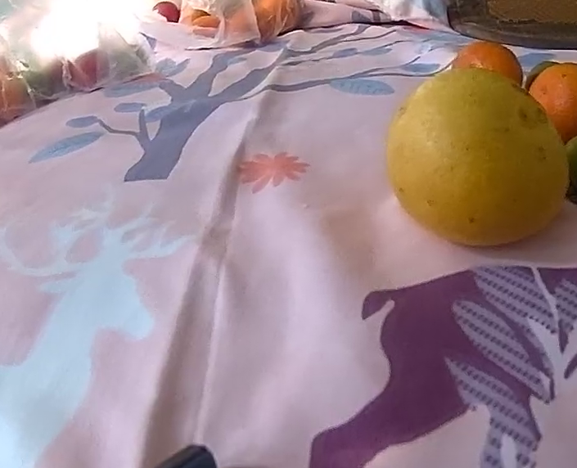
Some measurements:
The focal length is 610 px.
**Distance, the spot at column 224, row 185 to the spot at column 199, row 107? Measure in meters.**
Around 0.10 meters

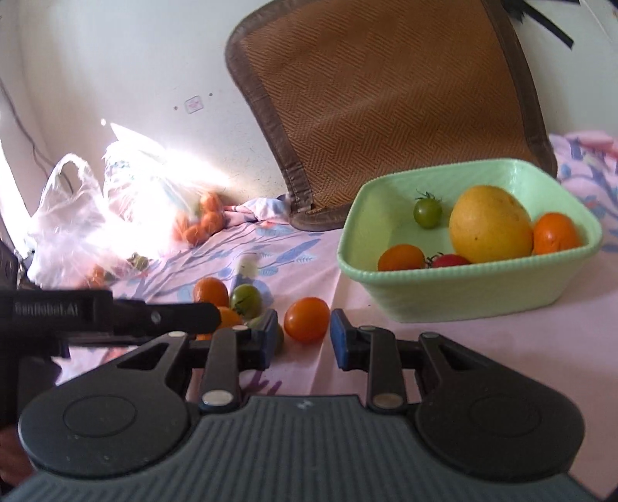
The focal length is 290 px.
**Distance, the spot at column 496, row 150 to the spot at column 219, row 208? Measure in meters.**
Around 0.44 meters

